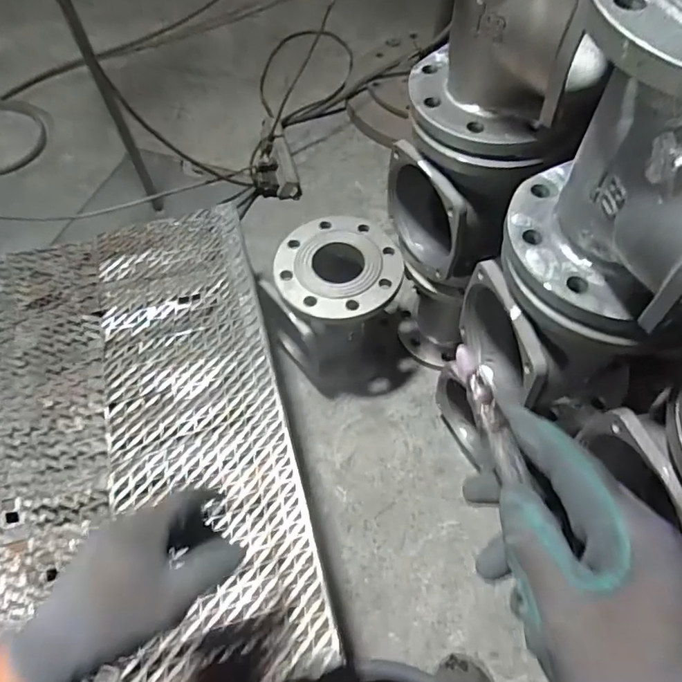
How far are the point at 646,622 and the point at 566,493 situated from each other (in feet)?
0.194

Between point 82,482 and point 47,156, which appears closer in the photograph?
point 82,482

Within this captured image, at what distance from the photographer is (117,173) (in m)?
1.250

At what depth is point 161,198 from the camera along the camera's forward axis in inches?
46.46

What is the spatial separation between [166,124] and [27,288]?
2.435ft

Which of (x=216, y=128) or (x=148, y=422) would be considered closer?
(x=148, y=422)

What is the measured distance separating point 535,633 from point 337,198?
3.467ft

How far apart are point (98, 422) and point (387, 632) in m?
0.498

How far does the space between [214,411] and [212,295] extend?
0.197 metres

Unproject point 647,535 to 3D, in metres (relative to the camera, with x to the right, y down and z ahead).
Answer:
(0.133, 0.084, 0.224)

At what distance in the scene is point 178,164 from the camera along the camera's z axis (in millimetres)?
1275

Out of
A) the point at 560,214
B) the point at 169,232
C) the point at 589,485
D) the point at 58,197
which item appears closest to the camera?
the point at 589,485

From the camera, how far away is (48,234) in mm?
1181

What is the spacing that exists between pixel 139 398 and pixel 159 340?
0.098 m

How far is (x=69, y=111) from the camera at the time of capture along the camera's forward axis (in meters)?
1.471

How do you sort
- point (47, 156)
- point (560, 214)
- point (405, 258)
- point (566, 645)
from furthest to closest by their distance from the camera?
1. point (47, 156)
2. point (405, 258)
3. point (560, 214)
4. point (566, 645)

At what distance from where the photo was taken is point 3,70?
1788 millimetres

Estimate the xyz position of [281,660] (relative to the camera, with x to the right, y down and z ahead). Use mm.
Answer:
(-63, 339, 546)

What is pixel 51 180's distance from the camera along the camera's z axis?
4.339 feet

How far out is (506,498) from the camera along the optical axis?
272mm

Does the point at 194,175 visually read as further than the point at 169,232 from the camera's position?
Yes

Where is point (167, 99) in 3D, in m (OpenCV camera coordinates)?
(-0.485, -0.672, 1.436)

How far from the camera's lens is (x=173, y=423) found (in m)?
0.696
